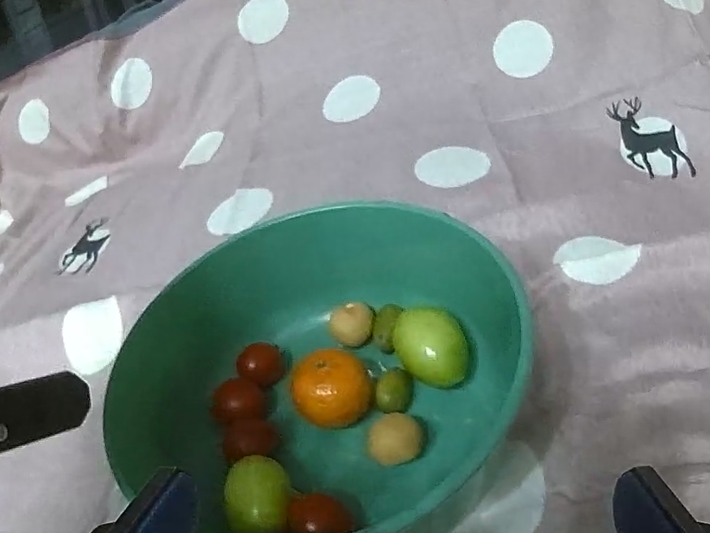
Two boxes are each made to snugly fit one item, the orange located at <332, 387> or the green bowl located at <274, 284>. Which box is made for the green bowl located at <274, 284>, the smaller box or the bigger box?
The bigger box.
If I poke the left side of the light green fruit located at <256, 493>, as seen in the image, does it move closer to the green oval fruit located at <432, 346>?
Yes.
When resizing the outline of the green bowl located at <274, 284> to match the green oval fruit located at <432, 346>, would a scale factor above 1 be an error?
Yes.
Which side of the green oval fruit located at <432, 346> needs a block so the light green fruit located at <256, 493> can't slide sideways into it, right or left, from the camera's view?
Left.
